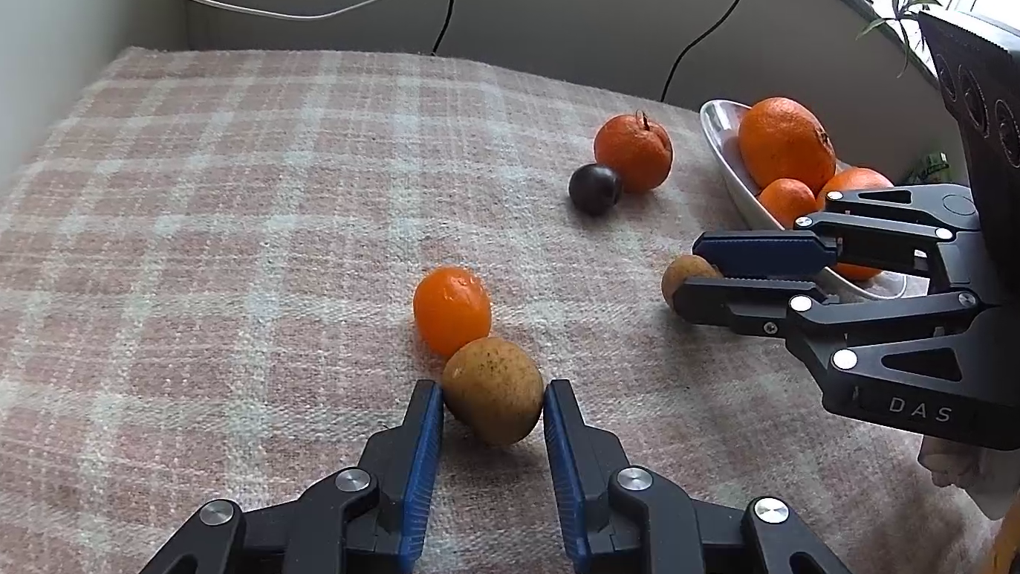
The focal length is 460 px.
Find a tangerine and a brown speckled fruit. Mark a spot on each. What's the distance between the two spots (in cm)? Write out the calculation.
Tangerine: pixel (450, 303), depth ≈ 13.6 cm
Brown speckled fruit: pixel (492, 381), depth ≈ 11.4 cm
Gap across the image ≈ 2.2 cm
Depth gap = 13.6 − 11.4 = 2.2 cm
Distance = √(gap across the image² + depth gap²) = √(2.2² + 2.2²) = 3.1 cm
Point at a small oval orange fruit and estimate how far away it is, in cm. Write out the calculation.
Pixel: (632, 143)
Opposite edges: (607, 120), (664, 180)
Span in pixels = √((664 − 607)² + (180 − 120)²) = 83 px
Real span ≈ 4.1 cm
Distance = focal length × real span ÷ span in pixels = 460 × 4.1 ÷ 83 = 22.7 cm
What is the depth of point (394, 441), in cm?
9.4
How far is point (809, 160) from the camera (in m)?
0.22
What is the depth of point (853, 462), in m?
0.15
